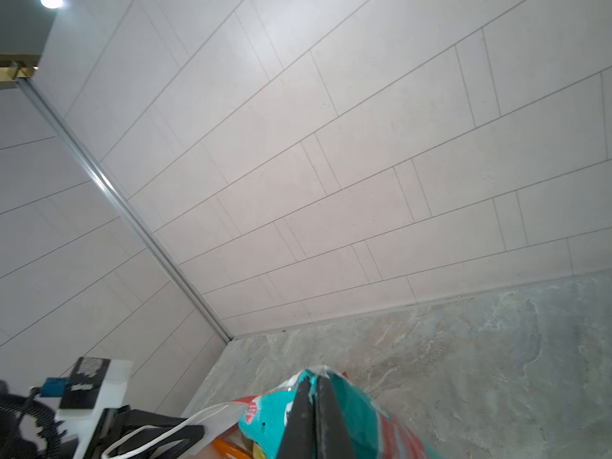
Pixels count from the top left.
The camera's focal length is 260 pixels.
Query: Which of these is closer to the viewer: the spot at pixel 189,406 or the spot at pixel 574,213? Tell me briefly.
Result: The spot at pixel 574,213 is nearer the lens.
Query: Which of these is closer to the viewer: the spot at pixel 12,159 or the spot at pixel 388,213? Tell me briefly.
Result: The spot at pixel 388,213 is nearer the lens.
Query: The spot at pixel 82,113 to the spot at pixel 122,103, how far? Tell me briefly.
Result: It comes to 17.1 cm.
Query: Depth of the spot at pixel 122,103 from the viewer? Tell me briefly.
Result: Close to 70.5 cm.
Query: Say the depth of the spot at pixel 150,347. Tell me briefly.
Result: I'd estimate 80.5 cm.
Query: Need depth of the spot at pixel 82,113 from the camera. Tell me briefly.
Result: Roughly 77.5 cm.
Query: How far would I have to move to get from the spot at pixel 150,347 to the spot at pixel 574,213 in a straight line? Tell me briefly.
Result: I get 110.8 cm.
